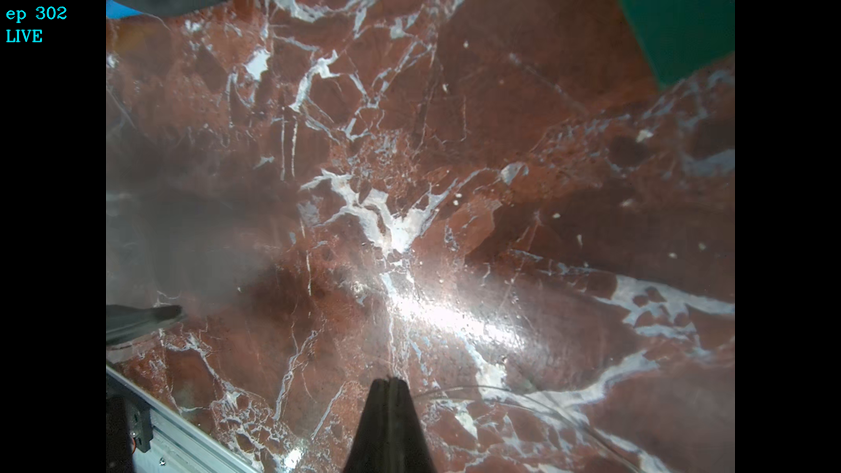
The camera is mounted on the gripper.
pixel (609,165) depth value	124 mm
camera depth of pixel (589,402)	144 mm
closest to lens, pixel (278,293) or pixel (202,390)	Pixel (278,293)
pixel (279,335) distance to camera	200 mm
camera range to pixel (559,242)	134 mm
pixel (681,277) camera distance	125 mm
